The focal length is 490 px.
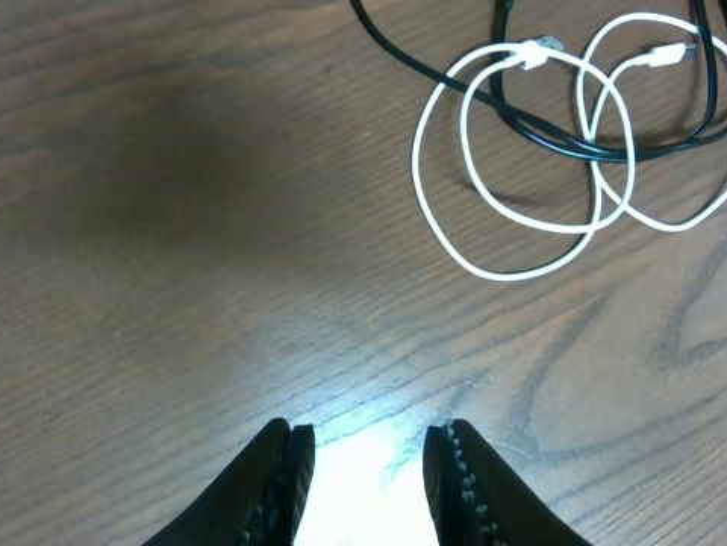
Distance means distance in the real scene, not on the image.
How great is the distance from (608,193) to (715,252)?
73mm

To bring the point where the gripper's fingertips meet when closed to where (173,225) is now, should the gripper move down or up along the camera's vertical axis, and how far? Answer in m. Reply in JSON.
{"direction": "up", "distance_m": 0.055}

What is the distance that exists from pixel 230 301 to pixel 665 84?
0.848ft

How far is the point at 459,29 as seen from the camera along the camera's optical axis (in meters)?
0.249

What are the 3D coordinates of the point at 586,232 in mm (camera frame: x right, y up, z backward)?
(116, 21, -253)

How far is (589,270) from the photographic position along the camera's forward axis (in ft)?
0.831

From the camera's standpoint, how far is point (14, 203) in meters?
0.211

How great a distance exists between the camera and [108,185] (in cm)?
21.8

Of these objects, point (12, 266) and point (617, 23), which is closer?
point (12, 266)

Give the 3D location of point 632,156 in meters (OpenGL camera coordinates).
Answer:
(0.140, 0.060, -0.253)

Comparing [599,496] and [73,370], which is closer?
[73,370]

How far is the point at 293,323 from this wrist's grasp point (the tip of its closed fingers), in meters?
0.137

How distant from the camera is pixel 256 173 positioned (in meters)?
0.229

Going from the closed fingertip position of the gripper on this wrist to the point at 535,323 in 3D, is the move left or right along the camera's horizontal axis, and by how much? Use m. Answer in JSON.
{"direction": "right", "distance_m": 0.086}

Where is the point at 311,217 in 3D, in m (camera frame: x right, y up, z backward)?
(-0.024, 0.026, -0.232)

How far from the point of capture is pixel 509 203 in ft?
0.815

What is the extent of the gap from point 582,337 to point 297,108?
182mm

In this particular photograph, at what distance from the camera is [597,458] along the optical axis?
248 mm

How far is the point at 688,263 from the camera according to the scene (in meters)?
0.263

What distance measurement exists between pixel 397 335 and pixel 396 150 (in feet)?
0.294

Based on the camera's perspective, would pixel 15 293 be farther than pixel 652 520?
No

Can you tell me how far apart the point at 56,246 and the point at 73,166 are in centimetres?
3.6

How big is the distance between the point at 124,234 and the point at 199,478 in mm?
113

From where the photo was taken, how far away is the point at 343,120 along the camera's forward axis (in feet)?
0.776

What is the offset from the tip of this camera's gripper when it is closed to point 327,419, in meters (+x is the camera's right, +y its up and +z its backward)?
(-0.017, -0.034, -0.133)
